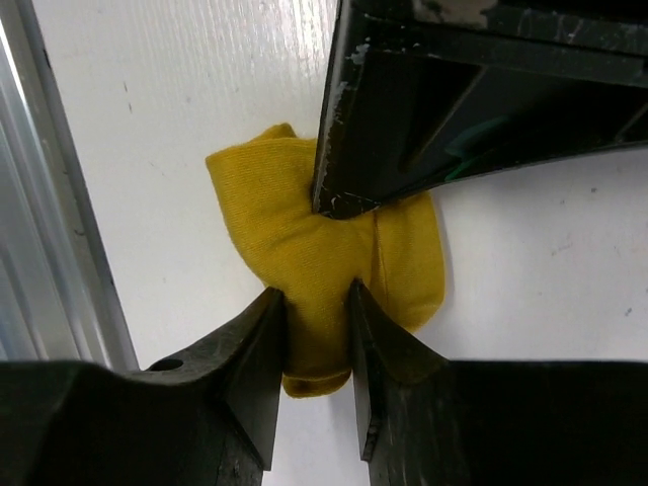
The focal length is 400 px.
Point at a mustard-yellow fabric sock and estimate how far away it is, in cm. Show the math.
Position in the image: (309, 255)
Edge pixels: (258, 275), (433, 212)
Apparent size = sqrt((433 - 258)^2 + (275 - 212)^2) = 186 px
Actual size ≈ 6.4 cm
Distance from the camera = focal length * actual size / apparent size = 400 * 6.4 / 186 = 13.8 cm
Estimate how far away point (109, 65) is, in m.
0.16
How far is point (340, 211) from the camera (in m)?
0.13
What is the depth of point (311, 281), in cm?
12.8
